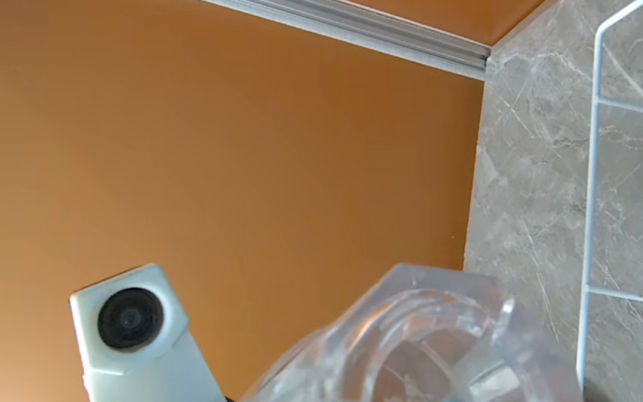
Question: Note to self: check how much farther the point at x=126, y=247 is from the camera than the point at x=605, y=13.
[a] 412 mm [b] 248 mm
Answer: [b]

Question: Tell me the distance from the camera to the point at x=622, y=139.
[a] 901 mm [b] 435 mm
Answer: [b]

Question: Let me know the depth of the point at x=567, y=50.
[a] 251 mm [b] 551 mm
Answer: [b]

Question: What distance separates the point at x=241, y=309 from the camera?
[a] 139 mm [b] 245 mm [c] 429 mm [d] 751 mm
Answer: [d]

